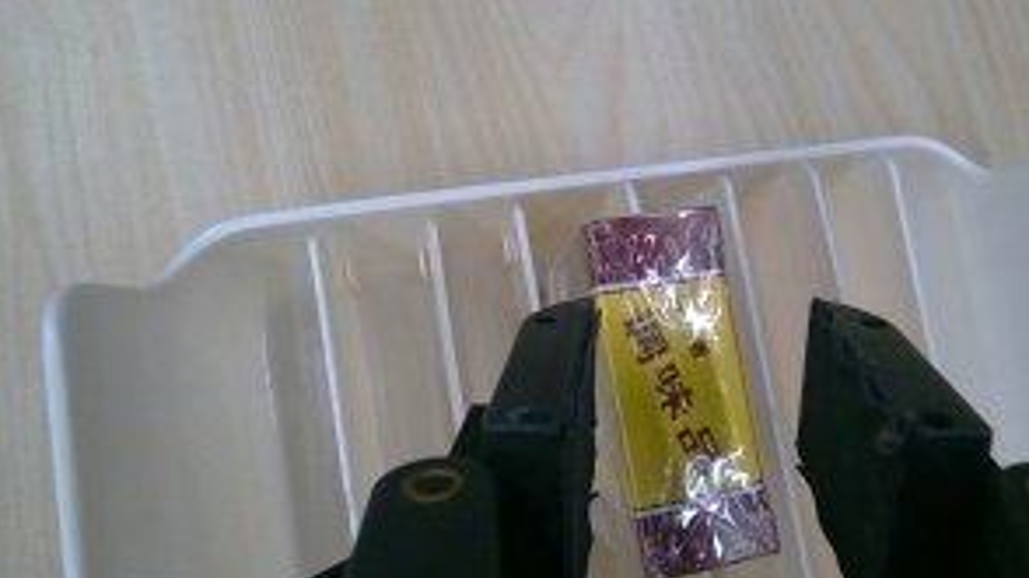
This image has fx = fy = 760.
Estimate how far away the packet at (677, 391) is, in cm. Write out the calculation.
Actual size ≈ 5.8 cm
Endpoints: (644, 215), (711, 569)
Size in pixels = √((711 − 644)² + (569 − 215)²) = 360 px
Distance = focal length × actual size / size in pixels = 760 × 5.8 / 360 = 12.2 cm
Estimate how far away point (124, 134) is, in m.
0.23
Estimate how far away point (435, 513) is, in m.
0.07
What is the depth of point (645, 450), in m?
0.12
